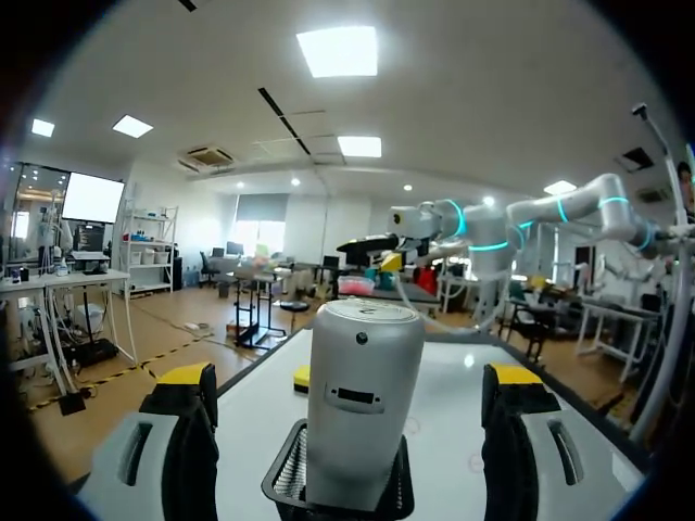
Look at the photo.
Looking at the probe at (364, 403) and pixel (258, 102), the one further back is pixel (258, 102).
Looking at pixel (222, 244) and pixel (445, 358), what sits nearer the lens is pixel (445, 358).
In this image, the depth of pixel (254, 429) is roughly 8 inches.
Pixel (234, 257) is more remote from the camera than pixel (192, 383) by 196 inches.
In the real scene, pixel (494, 368) and pixel (258, 102) are separated by 113 inches, point to point.
The camera depth at pixel (494, 368) is 3 inches.
The actual distance between the probe at (364, 403) and pixel (254, 429) is close to 10 inches.
The distance separating pixel (222, 244) and pixel (192, 383) is roughly 244 inches.
